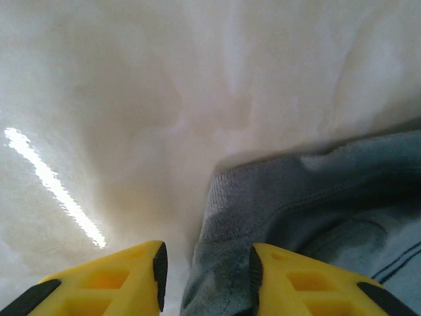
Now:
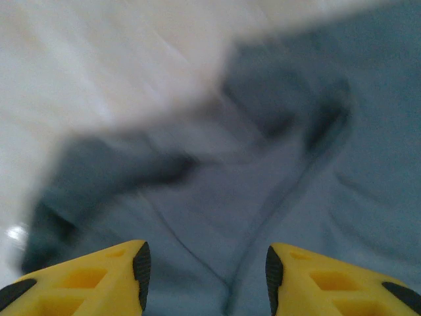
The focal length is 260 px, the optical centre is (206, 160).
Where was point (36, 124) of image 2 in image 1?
[96, 49]
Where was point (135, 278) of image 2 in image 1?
on the gripper
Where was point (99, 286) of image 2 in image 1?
on the gripper
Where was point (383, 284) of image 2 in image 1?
on the gripper
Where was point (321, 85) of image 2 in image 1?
out of view
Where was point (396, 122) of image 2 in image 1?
out of view
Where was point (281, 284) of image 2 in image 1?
on the gripper
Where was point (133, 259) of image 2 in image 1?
on the gripper
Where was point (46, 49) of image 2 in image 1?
out of view
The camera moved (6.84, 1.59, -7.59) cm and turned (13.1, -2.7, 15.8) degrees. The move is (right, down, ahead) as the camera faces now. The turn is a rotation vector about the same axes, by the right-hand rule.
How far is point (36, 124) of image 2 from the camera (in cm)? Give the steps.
In image 1: (96, 49)
Lens distortion: small
Corrected for the turn = (96, 49) rotated by (-13.1, 2.7, -15.8) degrees = (99, 144)
Disparity in x = 99 - 36 = 63 px
Pixels from centre = 99 - 206 = -107 px
Depth = (focal length * move right - pixels from centre * move ahead) / disparity = (260 * 6.84 - (-107) * (-7.59)) / 63 = (1778.4 - 812.13) / 63 = 966.27 / 63 = 15.3 cm
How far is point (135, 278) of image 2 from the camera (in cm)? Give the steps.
In image 1: it moves with the camera, so can't triangulate
Depth ~ 7.9 cm
